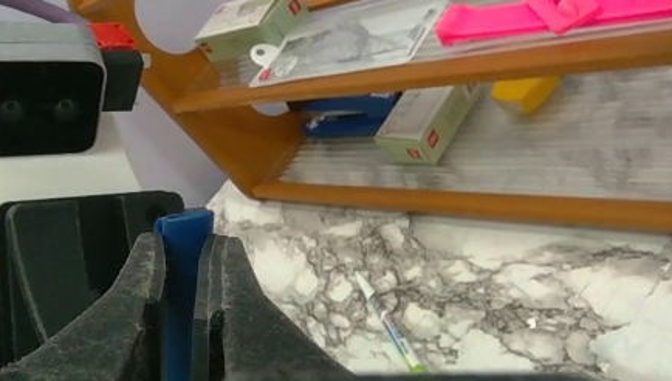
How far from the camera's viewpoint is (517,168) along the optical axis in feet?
1.891

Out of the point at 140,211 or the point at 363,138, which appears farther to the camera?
the point at 363,138

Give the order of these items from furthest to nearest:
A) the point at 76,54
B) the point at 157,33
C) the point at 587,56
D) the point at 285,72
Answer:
the point at 157,33 > the point at 285,72 > the point at 587,56 > the point at 76,54

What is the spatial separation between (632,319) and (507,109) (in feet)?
0.756

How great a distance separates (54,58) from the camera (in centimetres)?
19.9

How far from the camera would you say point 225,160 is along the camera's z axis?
71.3cm

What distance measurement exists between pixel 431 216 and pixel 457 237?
40mm

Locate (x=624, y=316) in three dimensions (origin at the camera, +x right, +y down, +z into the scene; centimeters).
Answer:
(17.3, 7.6, 44.5)

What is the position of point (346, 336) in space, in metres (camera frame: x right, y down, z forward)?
(0.006, 0.118, 0.555)

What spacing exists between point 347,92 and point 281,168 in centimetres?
28.6

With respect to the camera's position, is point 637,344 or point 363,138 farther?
point 363,138

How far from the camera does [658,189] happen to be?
1.609ft

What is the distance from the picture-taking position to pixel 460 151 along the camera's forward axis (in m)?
0.627

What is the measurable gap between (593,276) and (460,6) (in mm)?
197

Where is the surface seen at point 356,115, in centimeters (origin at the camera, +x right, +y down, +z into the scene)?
(1.9, -7.9, 71.1)

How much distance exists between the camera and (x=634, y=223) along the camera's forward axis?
1.516 feet

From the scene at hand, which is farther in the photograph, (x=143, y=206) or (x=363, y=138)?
(x=363, y=138)

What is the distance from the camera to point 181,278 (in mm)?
130

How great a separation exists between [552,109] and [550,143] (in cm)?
3.9

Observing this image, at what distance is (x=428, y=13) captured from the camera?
0.495 metres

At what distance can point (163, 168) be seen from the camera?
822 mm

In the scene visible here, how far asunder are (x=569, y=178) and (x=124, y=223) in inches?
16.22

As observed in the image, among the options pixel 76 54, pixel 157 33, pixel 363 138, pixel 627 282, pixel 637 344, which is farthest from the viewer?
pixel 157 33
